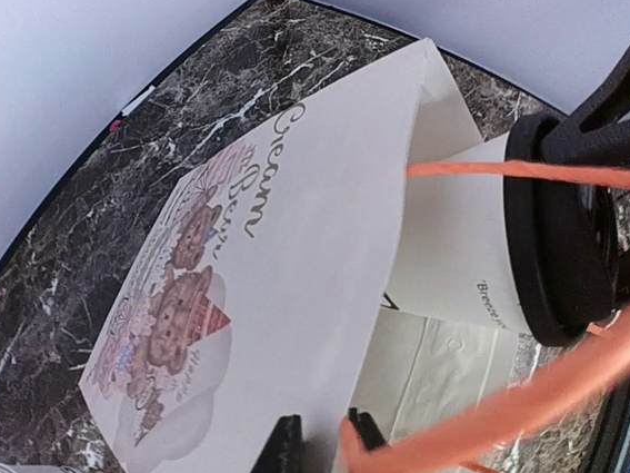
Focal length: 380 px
The distance between the camera and the spot at pixel (200, 55) comes out to 51.3 cm.
The spot at pixel (493, 144) and the spot at pixel (440, 136) are 3.8 cm apart.
Looking through the camera, the spot at pixel (121, 275) is about 37.4 cm away.
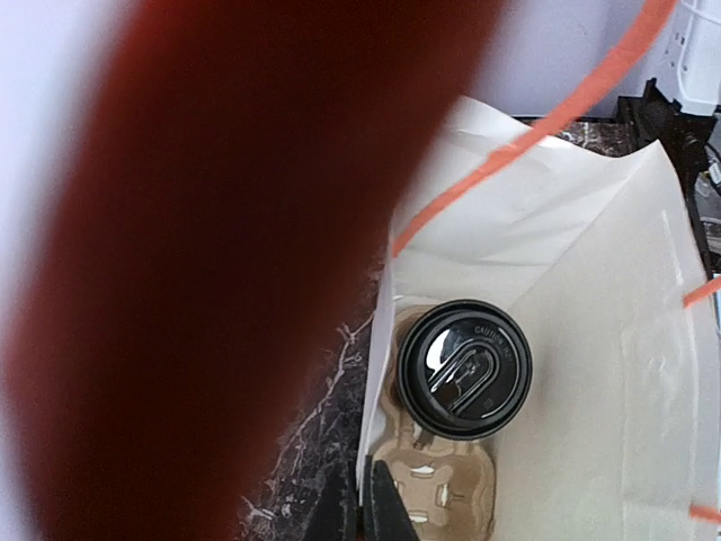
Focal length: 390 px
The distance between the camera and the spot at pixel (526, 80) comes out to 54.6 cm.
The spot at pixel (327, 466) and the spot at pixel (526, 80) are 63.7 cm apart.
Looking through the camera, the spot at pixel (327, 466) is about 37.5 cm away.
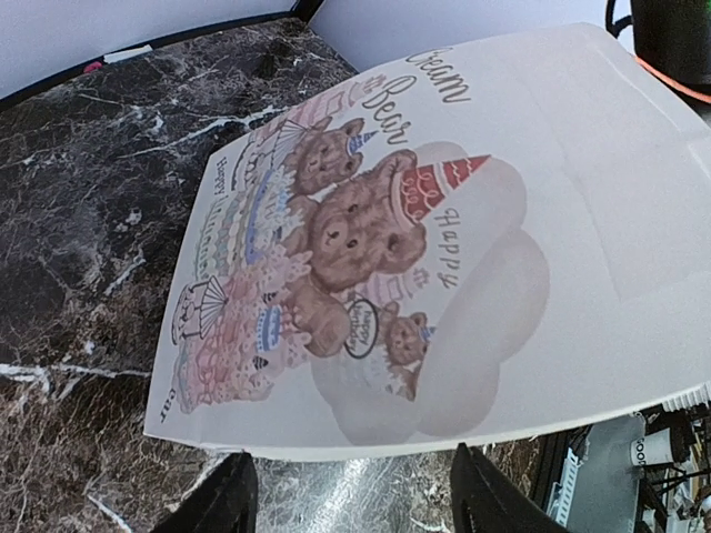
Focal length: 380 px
The distance between the camera and the spot at pixel (577, 462) comes out to 48.2 cm.
The spot at pixel (293, 488) and the spot at pixel (326, 484) are 2.9 cm apart.
Looking through the camera, the spot at pixel (630, 269) is about 8.7 cm away.
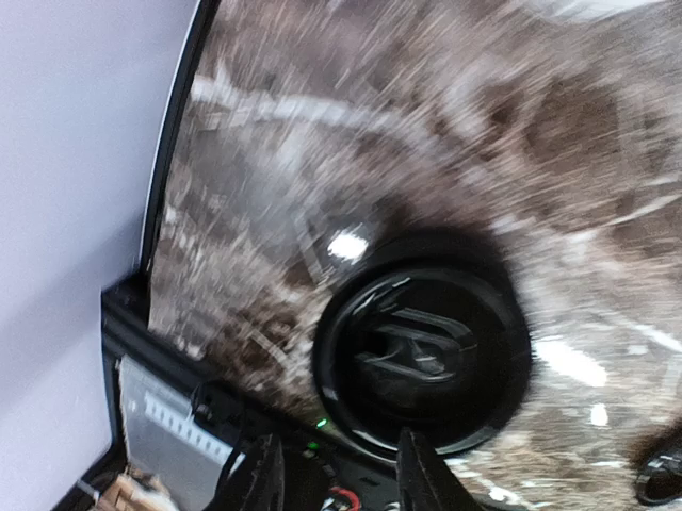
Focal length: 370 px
The distance between the camera and the spot at pixel (402, 128) comes out to 16.7 cm.
The spot at pixel (402, 128) and the spot at pixel (550, 440) are 23.0 cm apart.
Looking through the camera, the spot at pixel (48, 170) is about 16.9 cm away.
